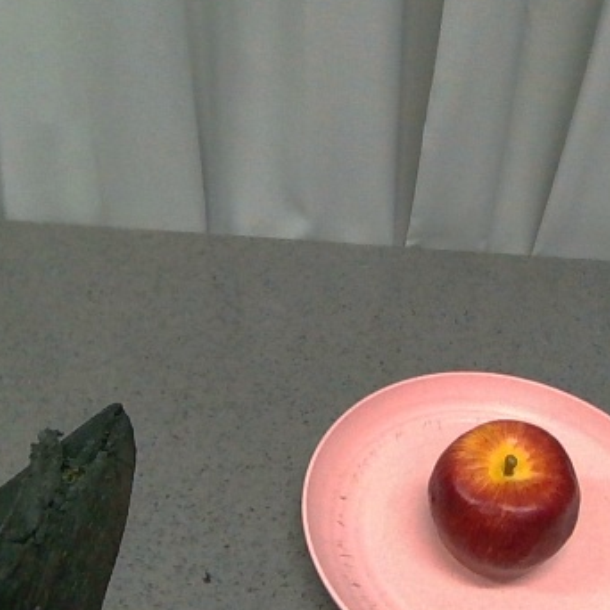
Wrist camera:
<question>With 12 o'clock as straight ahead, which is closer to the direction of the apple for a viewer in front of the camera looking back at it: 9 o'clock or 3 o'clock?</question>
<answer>9 o'clock</answer>
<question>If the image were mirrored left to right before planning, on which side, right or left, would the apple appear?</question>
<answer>left</answer>
